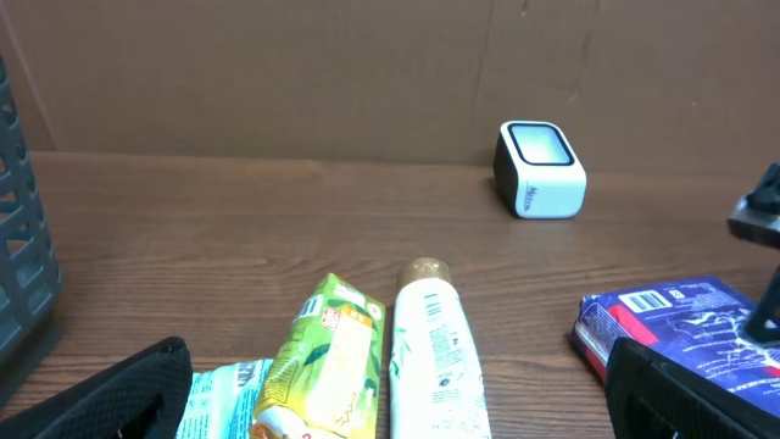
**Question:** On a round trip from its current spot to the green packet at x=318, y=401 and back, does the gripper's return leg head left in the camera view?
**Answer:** No.

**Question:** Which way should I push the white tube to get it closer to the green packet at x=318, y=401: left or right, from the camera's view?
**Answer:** Left.

